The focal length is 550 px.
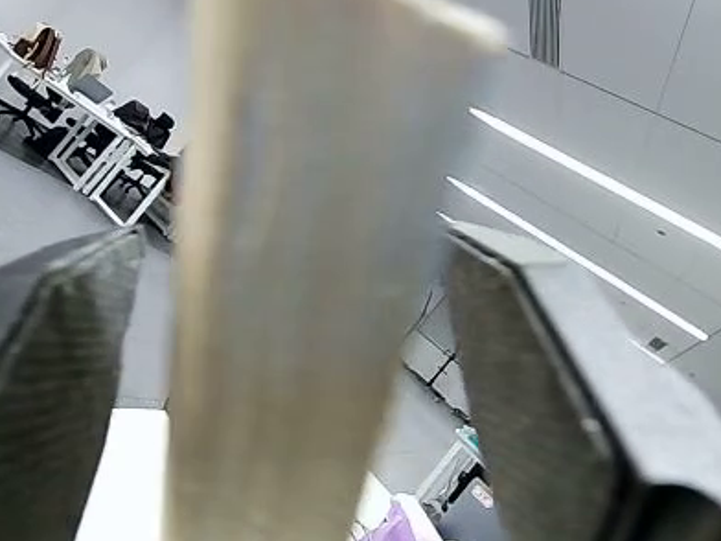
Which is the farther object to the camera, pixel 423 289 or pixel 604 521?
pixel 423 289

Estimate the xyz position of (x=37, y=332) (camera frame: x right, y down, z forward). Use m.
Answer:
(-0.039, 0.007, 0.065)

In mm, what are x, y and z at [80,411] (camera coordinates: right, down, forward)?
(-39, 19, 77)

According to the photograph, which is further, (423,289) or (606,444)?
(423,289)

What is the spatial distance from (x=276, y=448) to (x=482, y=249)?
0.04 meters

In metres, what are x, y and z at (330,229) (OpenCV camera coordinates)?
(-0.004, -0.006, 0.074)

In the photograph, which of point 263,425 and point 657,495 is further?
point 263,425

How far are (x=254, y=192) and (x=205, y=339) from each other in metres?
0.02

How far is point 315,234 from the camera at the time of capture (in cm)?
7.4

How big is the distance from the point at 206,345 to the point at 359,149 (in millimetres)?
35

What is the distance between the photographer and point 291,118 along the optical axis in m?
0.07

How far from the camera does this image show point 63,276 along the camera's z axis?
0.07 meters

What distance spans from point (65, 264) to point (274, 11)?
0.04 metres

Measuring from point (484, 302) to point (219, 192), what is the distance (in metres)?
0.04

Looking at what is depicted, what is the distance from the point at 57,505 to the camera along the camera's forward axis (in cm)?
7.2

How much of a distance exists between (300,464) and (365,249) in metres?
0.04

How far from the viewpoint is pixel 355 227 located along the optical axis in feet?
0.24

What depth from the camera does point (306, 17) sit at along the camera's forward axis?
0.213 ft

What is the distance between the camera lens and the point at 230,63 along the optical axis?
0.222 ft

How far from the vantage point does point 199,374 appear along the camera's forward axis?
0.268 ft

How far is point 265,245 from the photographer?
0.244 feet
